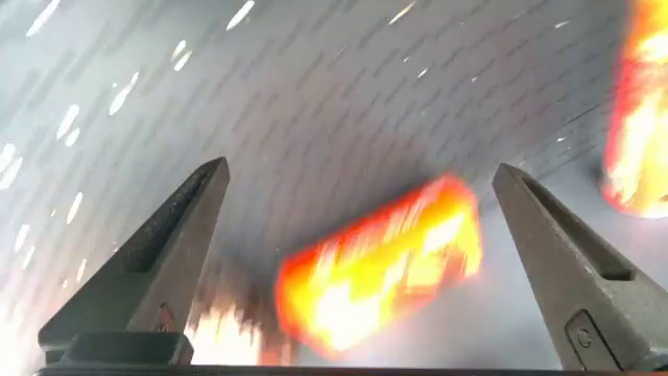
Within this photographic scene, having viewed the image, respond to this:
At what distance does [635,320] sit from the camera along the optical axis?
0.220 ft

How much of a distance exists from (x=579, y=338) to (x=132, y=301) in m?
0.102

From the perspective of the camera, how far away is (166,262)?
8.0cm

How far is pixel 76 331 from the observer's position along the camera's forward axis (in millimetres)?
64

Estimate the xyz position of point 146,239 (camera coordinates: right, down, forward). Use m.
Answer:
(-0.047, 0.012, 0.086)

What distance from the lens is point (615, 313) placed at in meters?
0.070

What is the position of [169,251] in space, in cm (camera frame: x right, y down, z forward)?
(-3.9, 1.4, 8.2)

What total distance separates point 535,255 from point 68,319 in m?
0.116

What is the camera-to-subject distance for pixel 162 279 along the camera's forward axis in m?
0.078

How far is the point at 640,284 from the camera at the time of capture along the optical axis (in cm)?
7.6

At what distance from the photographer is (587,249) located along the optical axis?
86 mm

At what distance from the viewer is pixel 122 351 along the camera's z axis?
6.0 centimetres

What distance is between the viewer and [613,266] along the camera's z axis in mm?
81

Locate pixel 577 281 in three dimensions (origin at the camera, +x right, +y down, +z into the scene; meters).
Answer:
(0.059, 0.021, 0.081)
